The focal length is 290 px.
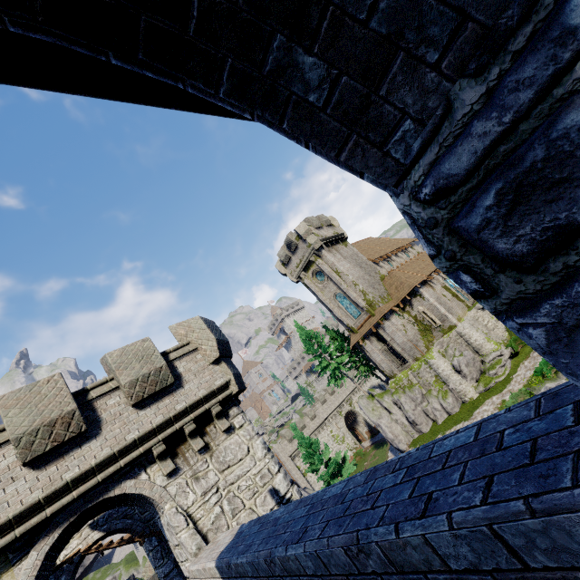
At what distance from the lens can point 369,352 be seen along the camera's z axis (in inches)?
1332

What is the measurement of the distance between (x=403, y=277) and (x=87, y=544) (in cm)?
3181

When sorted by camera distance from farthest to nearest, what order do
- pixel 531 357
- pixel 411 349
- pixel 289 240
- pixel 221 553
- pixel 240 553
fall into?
1. pixel 289 240
2. pixel 411 349
3. pixel 531 357
4. pixel 221 553
5. pixel 240 553

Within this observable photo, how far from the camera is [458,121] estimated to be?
1184mm

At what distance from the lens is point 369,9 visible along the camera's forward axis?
115 centimetres

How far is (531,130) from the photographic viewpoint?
1051 millimetres

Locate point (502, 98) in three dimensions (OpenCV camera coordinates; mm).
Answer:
(789, -711, 1076)

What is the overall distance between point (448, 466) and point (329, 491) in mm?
2103

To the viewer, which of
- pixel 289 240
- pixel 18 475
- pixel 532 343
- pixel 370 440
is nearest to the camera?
pixel 532 343

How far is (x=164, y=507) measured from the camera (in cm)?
784

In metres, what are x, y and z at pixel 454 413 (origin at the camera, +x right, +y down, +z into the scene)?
(15.16, 11.40, 26.73)

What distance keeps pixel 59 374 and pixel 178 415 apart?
349 cm

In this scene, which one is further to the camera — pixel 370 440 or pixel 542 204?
pixel 370 440

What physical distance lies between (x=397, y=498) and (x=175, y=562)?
1618cm

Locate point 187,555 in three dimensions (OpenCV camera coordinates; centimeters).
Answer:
(-266, 686, 751)

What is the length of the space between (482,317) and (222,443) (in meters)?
31.4

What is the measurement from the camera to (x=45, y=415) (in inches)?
290

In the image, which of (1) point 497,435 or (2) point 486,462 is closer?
(2) point 486,462

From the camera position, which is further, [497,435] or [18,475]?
[18,475]

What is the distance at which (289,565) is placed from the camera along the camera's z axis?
3.09 m

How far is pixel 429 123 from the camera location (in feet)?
4.11

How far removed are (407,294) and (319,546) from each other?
31550 millimetres

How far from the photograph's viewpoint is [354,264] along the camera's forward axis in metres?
35.2
